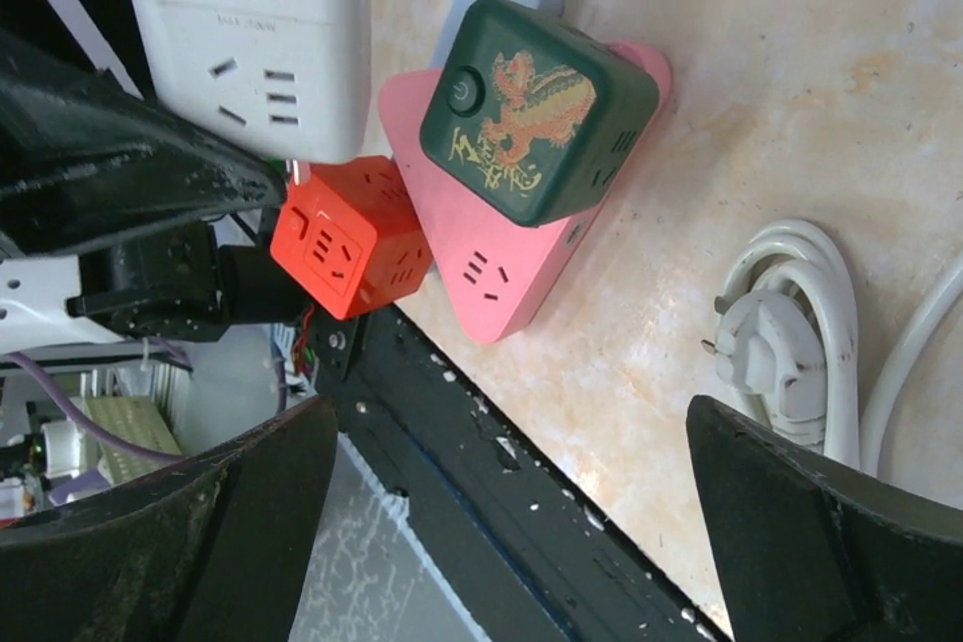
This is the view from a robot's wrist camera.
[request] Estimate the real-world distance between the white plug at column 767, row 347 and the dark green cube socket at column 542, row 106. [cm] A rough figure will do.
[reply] 10 cm
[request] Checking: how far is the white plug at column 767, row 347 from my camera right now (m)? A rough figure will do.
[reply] 0.18 m
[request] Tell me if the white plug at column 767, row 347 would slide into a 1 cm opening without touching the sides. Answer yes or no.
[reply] No
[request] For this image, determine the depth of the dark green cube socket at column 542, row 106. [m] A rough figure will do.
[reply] 0.18 m
